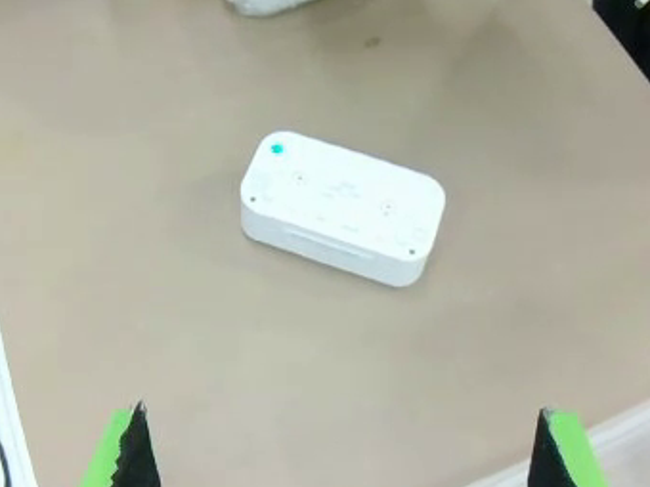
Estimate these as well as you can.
point (x=249, y=379) depth from viewpoint:
45 cm
sensor-to-point (x=312, y=84) distance:
57 cm
far object point (x=555, y=373) vs point (x=73, y=65):
point (x=73, y=65)
closer: point (x=425, y=440) or point (x=108, y=81):
point (x=425, y=440)
point (x=197, y=212) depth:
50 cm
range point (x=312, y=84) to point (x=425, y=440):
30 cm
